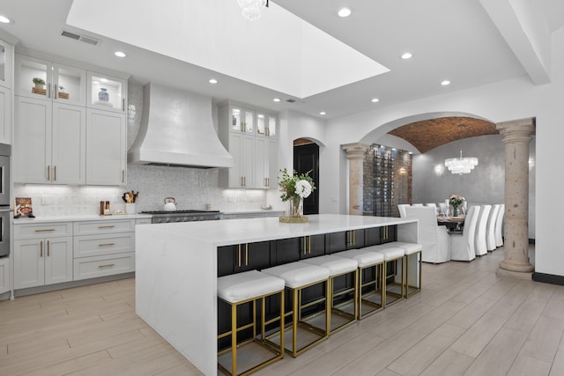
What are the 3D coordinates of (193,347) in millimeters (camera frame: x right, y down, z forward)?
(-607, 1093, 2180)

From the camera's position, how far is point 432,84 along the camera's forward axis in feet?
16.3

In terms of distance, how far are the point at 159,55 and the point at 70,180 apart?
6.63ft

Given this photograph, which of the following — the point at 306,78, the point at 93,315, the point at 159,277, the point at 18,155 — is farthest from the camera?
the point at 306,78

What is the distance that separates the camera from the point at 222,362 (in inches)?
88.4

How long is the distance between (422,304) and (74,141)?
187 inches

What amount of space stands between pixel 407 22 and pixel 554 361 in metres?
3.15

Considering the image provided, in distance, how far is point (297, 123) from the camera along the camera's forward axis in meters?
6.78

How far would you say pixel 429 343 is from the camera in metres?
2.51

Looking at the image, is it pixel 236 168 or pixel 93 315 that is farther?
pixel 236 168

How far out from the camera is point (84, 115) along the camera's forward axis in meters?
4.30

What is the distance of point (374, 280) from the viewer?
389 centimetres

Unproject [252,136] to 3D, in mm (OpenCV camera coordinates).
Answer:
(-582, -1026, 6273)

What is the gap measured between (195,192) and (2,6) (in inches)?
138

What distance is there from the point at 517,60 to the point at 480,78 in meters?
0.64

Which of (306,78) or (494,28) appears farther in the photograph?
(306,78)

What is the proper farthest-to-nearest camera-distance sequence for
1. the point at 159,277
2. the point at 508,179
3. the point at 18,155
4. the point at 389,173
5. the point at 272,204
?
the point at 389,173 > the point at 272,204 > the point at 508,179 > the point at 18,155 > the point at 159,277

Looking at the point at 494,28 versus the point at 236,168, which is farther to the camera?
the point at 236,168

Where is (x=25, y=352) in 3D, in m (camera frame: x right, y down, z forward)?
(-1.91, 1.23, 2.37)

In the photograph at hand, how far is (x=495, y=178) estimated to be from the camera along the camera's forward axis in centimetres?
885

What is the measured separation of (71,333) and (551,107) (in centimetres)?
620

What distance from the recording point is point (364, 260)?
3.04 m

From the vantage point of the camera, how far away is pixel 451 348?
8.00 ft
